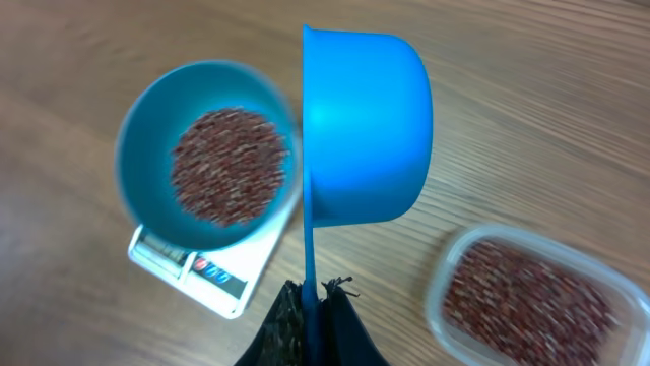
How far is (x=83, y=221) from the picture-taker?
40.9cm

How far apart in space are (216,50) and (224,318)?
0.321 m

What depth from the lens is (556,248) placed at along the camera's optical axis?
10.48 inches

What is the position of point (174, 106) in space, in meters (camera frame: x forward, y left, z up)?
(0.325, 0.146, 0.074)

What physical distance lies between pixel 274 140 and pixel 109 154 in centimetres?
23.8

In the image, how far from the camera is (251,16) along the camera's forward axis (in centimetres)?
40.7

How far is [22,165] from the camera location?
1.418 ft

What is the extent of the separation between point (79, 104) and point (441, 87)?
45.6 cm

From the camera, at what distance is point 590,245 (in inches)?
12.64

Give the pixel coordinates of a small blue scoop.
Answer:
[367,121]

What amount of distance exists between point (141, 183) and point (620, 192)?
0.468 m

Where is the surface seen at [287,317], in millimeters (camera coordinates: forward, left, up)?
(70, 7, -29)

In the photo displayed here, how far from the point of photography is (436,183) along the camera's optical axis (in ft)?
1.150

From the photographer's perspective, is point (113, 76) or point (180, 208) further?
point (113, 76)

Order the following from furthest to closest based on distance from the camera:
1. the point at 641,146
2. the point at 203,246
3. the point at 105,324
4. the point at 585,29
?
the point at 105,324, the point at 585,29, the point at 641,146, the point at 203,246

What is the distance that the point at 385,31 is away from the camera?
0.379 m

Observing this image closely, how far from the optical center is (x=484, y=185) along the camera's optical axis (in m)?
0.343

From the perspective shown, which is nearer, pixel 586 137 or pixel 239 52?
pixel 586 137
